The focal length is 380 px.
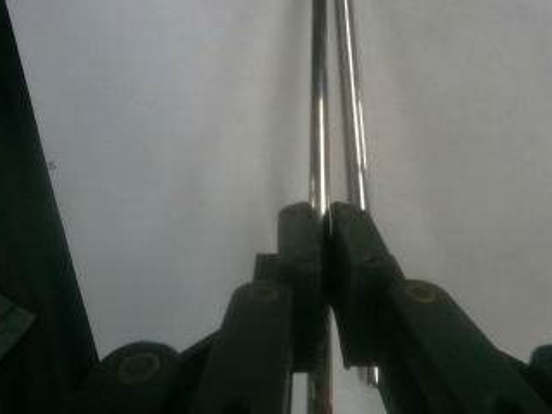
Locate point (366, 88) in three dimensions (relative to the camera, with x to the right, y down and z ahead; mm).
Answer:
(36, -46, 146)

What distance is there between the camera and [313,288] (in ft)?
0.24

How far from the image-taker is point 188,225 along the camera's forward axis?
14.6 cm

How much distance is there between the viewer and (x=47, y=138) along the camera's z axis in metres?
0.14

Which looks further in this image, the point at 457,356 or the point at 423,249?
the point at 423,249

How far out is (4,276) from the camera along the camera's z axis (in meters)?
0.20

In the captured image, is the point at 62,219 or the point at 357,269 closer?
the point at 357,269

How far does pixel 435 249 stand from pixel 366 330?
0.09 meters

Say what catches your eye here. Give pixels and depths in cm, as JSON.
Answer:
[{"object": "shiny handle", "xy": [319, 104], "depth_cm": 14.4}]

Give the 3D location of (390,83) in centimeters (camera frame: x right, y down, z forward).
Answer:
(4.5, -4.8, 14.6)

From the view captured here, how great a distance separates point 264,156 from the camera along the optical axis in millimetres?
146

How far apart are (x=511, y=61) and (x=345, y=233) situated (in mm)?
120

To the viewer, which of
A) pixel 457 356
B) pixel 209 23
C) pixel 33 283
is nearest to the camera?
pixel 457 356

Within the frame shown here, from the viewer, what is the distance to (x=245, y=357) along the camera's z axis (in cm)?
5.3

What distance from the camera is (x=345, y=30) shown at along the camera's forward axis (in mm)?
144

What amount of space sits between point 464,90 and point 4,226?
8.92 inches

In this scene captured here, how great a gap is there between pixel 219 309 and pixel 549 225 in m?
0.14

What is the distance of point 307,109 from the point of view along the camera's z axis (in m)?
0.14
